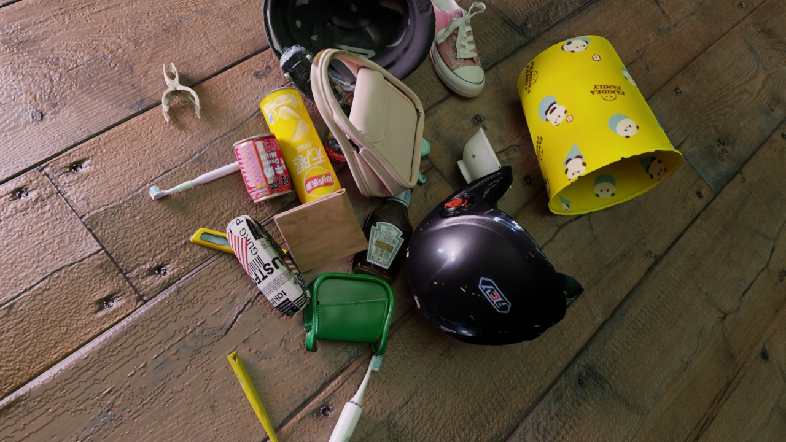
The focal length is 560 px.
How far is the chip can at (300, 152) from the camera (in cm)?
89.1
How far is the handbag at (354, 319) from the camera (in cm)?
83.6
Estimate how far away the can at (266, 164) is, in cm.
85.5
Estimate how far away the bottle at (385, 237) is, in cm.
91.5
